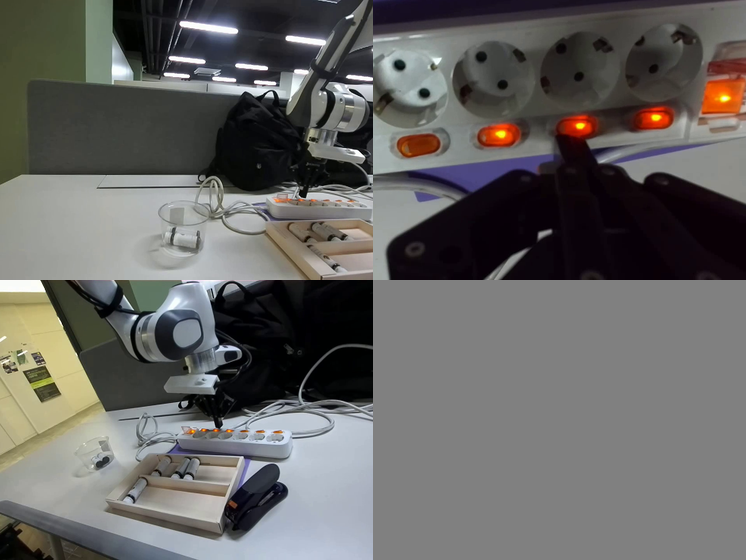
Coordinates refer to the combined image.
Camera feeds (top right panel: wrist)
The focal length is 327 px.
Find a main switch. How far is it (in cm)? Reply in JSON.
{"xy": [724, 96], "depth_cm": 17.5}
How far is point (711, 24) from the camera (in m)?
0.154
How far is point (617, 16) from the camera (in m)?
0.149
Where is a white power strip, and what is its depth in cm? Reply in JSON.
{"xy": [458, 155], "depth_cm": 17.6}
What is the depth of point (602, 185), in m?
0.119
